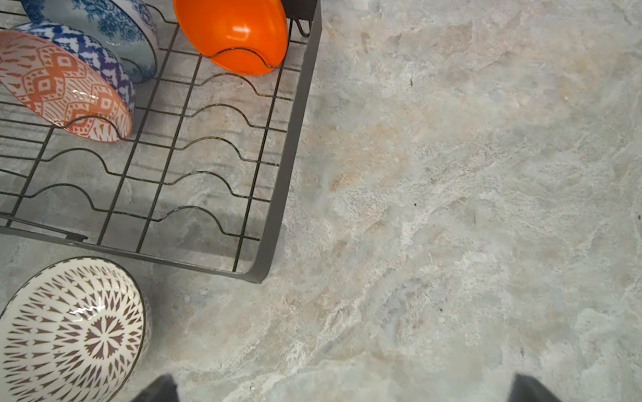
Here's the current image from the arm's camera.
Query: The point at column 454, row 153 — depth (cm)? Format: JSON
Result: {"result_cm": 36.6}
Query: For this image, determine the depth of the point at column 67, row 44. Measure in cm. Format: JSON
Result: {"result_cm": 29.3}
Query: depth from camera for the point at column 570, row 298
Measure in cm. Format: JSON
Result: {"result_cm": 31.6}
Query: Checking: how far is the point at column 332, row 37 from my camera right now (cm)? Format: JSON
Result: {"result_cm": 42.0}
